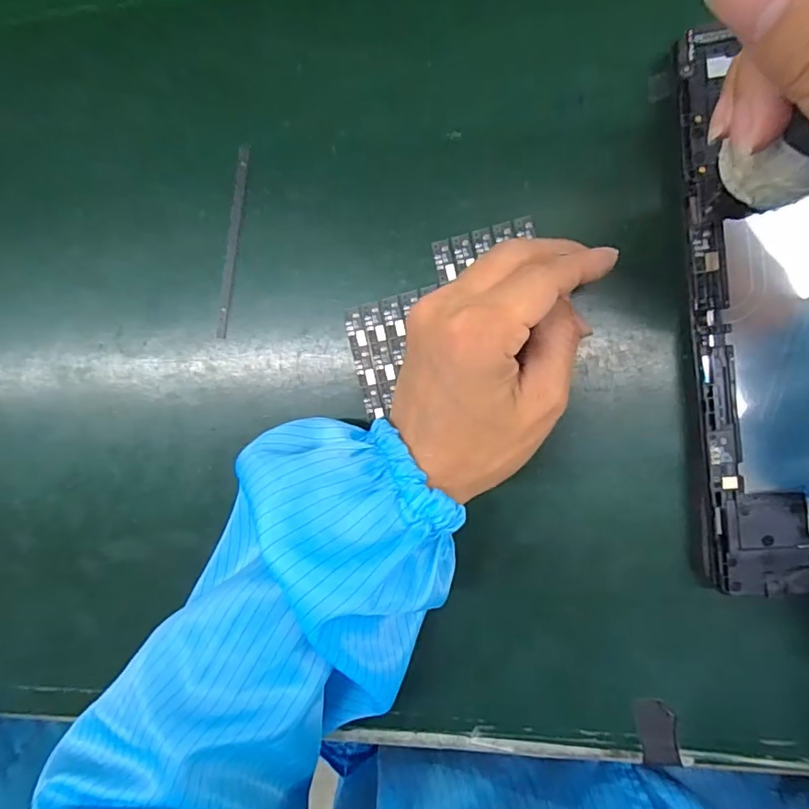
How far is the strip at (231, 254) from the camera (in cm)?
26.7
